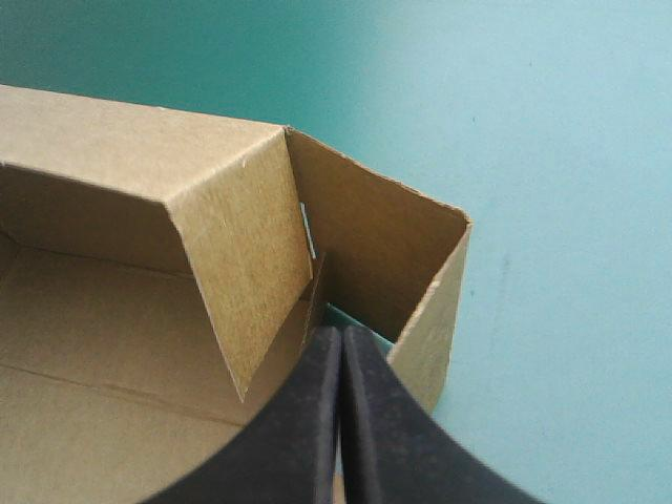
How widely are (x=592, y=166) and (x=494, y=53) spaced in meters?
0.154

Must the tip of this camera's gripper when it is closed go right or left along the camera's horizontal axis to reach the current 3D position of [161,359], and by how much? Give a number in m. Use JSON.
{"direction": "left", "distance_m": 0.120}

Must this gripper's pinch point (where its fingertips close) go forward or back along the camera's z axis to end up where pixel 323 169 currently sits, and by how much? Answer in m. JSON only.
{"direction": "forward", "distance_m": 0.139}

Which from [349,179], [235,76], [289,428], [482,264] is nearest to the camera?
[289,428]

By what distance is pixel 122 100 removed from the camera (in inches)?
20.75

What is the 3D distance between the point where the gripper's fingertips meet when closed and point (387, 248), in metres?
0.161

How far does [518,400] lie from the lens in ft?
1.138

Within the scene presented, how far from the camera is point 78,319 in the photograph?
1.239 feet

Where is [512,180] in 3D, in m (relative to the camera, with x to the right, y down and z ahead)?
(0.149, -0.040, 0.437)

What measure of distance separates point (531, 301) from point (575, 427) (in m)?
0.088

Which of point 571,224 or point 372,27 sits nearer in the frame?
point 571,224

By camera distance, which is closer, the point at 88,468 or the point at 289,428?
the point at 289,428

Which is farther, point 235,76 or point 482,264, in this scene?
point 235,76

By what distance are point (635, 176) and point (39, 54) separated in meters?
0.607

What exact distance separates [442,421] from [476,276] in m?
0.111

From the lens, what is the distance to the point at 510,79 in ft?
1.614

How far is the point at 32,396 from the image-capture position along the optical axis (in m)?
0.350

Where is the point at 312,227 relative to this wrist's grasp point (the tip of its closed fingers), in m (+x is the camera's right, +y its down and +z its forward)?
(-0.015, -0.032, 0.185)

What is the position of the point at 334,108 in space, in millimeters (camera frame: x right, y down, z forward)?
(0, -114, 497)

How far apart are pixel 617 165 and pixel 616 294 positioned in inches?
4.64

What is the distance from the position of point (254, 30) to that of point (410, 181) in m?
0.255

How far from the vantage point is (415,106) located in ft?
1.603

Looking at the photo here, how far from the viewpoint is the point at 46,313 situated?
0.382 meters

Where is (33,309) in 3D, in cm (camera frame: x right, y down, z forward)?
(-22.2, 6.0, 38.5)

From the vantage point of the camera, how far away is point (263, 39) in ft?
1.816

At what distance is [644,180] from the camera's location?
42.3cm

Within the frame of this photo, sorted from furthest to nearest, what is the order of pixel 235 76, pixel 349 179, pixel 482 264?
pixel 235 76, pixel 482 264, pixel 349 179
